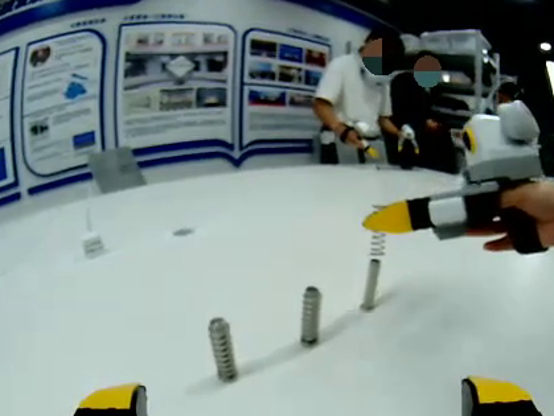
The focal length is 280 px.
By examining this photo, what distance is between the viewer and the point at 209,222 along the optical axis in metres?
0.561

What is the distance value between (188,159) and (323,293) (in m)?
2.103

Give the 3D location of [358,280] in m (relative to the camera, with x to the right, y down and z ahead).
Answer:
(0.105, 0.092, 0.340)

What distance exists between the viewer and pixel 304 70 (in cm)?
250.5

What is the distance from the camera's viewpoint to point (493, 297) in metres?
0.281

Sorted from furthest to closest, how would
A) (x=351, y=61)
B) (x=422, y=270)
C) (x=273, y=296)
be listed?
(x=351, y=61), (x=422, y=270), (x=273, y=296)

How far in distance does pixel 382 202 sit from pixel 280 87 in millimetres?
2049

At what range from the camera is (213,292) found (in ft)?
1.042

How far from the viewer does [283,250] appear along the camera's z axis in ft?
1.410

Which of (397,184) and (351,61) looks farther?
(351,61)

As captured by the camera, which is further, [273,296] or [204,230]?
[204,230]

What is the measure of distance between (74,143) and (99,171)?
85.1 cm

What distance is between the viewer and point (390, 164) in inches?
64.73

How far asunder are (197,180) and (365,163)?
1.017 metres

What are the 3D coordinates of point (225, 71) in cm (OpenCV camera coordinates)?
(-44.0, -115.3, 213.2)

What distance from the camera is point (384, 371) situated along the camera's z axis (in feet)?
0.631

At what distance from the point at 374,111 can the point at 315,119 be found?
1.269 metres

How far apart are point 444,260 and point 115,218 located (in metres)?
0.710

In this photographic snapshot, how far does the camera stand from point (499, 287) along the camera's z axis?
12.03 inches

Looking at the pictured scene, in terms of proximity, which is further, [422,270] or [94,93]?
[94,93]

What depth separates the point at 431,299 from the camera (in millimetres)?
293

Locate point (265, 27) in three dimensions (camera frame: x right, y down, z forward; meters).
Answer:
(-0.139, -1.662, 2.165)

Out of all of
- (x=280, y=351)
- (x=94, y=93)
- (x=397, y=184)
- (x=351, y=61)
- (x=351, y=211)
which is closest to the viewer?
(x=280, y=351)
